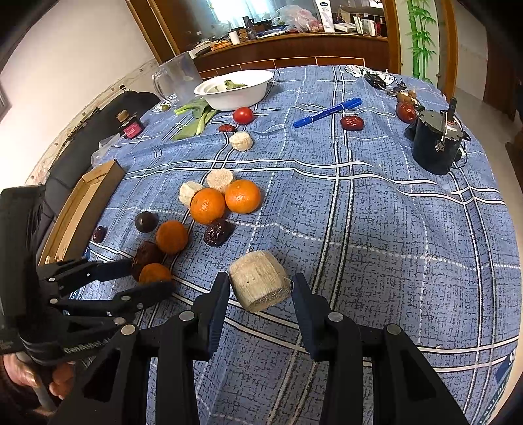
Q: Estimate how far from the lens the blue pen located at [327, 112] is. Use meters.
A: About 0.251 m
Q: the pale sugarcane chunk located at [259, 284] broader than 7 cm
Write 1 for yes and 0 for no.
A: 0
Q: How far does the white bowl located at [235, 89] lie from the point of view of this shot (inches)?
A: About 10.4 in
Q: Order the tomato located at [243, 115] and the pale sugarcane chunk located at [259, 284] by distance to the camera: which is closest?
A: The pale sugarcane chunk
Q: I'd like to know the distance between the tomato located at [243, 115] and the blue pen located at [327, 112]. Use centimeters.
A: About 12.6 cm
